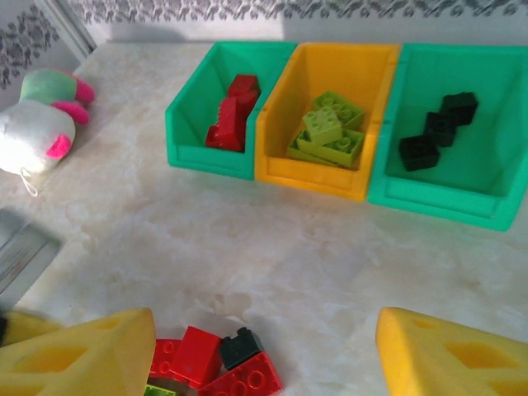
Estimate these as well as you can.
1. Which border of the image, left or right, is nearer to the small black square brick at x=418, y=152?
Right
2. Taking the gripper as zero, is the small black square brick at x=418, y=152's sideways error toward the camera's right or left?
Right
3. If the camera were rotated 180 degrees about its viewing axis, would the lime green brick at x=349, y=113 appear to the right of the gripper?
No
